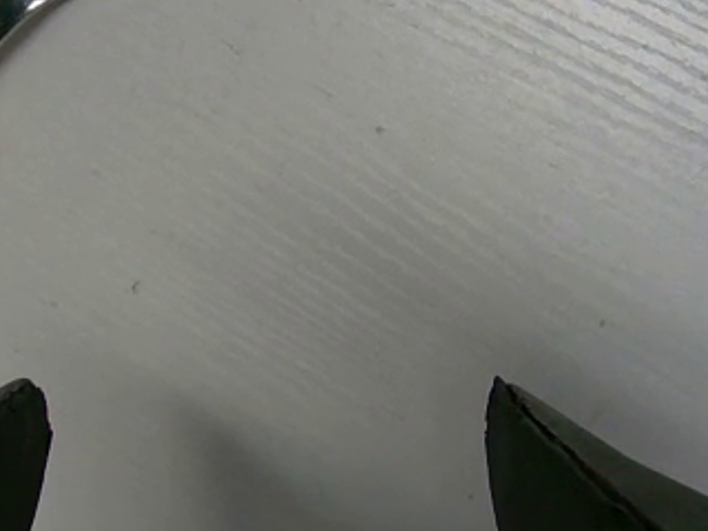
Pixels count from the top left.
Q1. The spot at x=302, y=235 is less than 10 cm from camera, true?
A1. no

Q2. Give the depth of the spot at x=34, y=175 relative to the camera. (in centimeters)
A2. 21.7 cm

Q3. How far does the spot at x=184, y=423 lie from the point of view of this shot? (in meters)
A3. 0.215 m

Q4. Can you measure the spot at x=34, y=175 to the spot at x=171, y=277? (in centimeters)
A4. 4.5 cm

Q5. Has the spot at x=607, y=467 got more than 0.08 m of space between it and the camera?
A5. yes

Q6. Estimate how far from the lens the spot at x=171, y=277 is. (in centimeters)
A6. 21.2 cm

